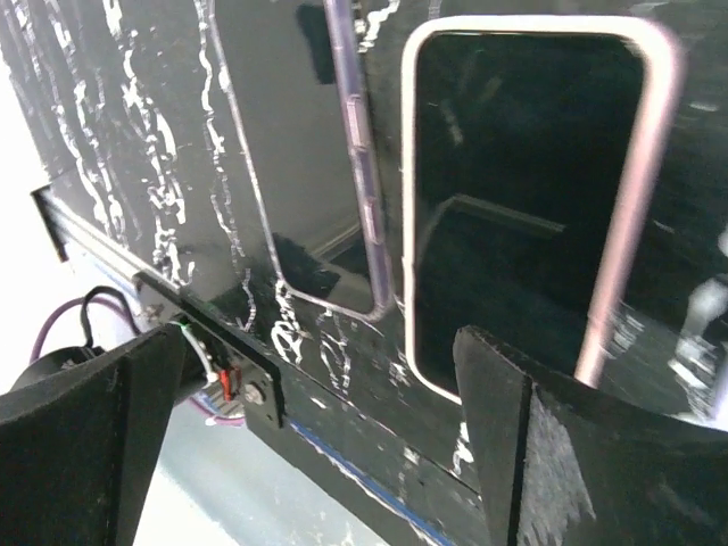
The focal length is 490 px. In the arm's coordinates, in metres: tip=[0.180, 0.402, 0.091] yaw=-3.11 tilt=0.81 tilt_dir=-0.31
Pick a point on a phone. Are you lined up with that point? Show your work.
Phone: pixel (542, 91)
Where the gripper would land if lowered straight down: (441, 252)
Gap right in the picture: about 0.025 m
Gap up in the picture: about 0.064 m
Picture right, in the arm's axes = (cos(yaw), sin(yaw)) = (cos(-3.11), sin(-3.11)) = (-1.000, -0.032)
Picture up, in the arm's axes = (-sin(yaw), cos(yaw)) = (0.032, -1.000)
Move = gap right * picture right + gap up * picture up = 0.025 * (-1.000, -0.032) + 0.064 * (0.032, -1.000) = (-0.023, -0.065) m
New position = tip + move = (0.180, 0.402) + (-0.023, -0.065) = (0.157, 0.337) m
Length of the move = sqrt((-0.023)^2 + (-0.065)^2) = 0.069 m
Lined up (within 0.02 m)? 0.069 >= 0.02, so no
